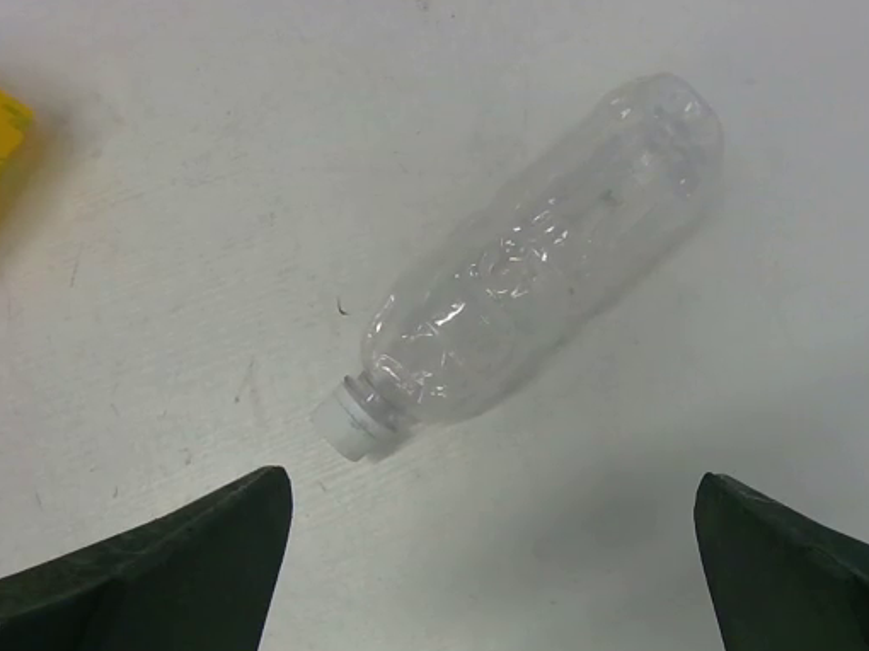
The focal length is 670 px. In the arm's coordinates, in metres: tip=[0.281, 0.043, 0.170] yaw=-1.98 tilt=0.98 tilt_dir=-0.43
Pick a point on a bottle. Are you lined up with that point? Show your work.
Bottle: pixel (469, 322)
Where the gripper would land, going straight down: (488, 483)
Gap right in the image ≈ -0.009 m
Gap up in the image ≈ 0.066 m
Image right, in the arm's axes = (cos(yaw), sin(yaw)) = (cos(-1.98), sin(-1.98)) = (-0.398, -0.917)
Image up, in the arm's axes = (-sin(yaw), cos(yaw)) = (0.917, -0.398)
Move = gap right * image right + gap up * image up = -0.009 * (-0.398, -0.917) + 0.066 * (0.917, -0.398) = (0.064, -0.018) m
Goal = tip + move = (0.281, 0.043) + (0.064, -0.018) = (0.345, 0.025) m
Distance to move = sqrt(0.064^2 + (-0.018)^2) = 0.066 m
Lined up (within 0.02 m)? 0.066 >= 0.02, so no
